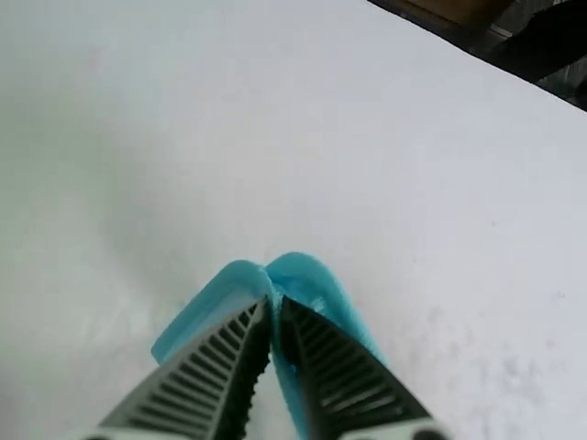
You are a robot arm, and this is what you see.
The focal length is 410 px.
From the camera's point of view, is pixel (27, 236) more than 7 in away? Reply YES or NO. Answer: YES
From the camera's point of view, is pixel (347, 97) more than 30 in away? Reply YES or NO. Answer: NO
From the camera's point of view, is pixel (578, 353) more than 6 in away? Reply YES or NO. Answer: YES
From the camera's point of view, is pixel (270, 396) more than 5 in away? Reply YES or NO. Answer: YES
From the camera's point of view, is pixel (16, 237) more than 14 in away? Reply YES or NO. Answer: NO
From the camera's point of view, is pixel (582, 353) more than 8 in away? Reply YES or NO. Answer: YES
